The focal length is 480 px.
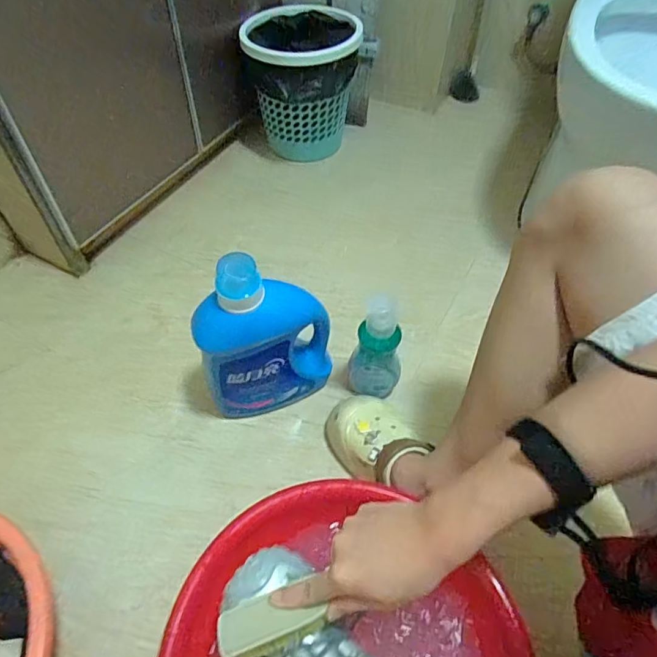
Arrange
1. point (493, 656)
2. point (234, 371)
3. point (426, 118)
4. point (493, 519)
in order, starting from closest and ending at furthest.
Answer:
point (493, 519)
point (493, 656)
point (234, 371)
point (426, 118)

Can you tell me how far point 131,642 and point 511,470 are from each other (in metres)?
0.527

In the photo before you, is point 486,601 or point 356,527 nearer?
point 356,527

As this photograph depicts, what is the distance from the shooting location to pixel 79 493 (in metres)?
0.688

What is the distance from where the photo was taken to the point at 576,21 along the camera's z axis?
2.785ft

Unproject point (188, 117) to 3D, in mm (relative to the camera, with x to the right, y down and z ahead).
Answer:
(-308, -466, 1018)

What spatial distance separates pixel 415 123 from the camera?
51.18 inches

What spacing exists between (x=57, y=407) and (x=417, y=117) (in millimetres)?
1112

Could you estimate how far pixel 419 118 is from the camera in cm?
129.0

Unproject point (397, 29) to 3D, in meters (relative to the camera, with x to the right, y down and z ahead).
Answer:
(0.176, -0.767, 1.200)

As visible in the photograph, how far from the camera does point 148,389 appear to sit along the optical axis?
2.590 ft

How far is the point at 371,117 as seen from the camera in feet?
3.985

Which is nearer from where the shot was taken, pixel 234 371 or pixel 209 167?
pixel 234 371

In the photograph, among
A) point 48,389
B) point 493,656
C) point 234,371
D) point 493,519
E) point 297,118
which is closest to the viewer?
point 493,519

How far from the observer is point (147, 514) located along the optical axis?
67.7 centimetres

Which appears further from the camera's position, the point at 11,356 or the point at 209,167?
the point at 209,167

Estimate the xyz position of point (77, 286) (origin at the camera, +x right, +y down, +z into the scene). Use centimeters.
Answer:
(-49.6, -8.3, 91.7)

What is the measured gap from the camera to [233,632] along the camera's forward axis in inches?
16.15

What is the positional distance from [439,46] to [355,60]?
41.6 cm

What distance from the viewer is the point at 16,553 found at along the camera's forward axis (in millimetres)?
549

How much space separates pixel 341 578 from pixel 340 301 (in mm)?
604

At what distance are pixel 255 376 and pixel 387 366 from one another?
0.658 ft

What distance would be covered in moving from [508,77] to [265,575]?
1.279 m
